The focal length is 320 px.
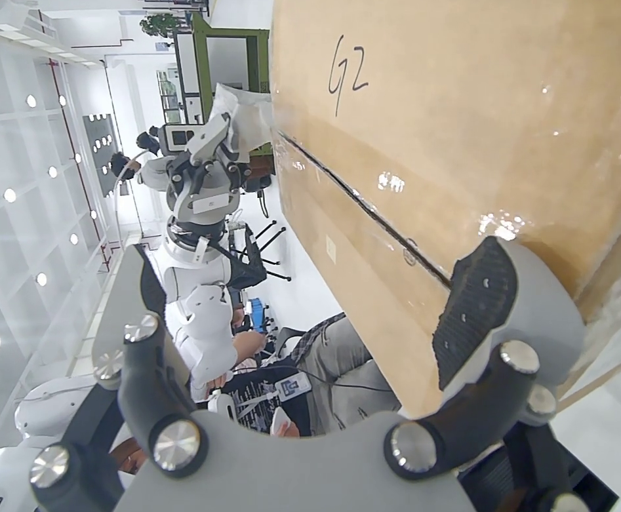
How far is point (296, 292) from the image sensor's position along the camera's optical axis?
325.7 centimetres

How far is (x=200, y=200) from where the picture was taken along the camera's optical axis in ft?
1.051

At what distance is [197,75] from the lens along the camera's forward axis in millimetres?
1520

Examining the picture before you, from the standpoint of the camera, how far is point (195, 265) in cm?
38.6

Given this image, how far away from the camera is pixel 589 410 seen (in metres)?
0.246

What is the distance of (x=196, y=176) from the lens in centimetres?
30.5

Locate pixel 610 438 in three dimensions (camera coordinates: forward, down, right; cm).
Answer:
(23.6, 14.7, 23.8)

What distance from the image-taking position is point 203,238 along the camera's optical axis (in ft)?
1.162

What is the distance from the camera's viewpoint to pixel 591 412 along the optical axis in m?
0.245

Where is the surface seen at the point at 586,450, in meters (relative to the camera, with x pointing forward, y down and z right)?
(0.257, 0.168, 0.236)

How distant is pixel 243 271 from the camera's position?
3.148 m

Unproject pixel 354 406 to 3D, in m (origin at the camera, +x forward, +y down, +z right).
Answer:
(0.932, 0.437, 0.122)
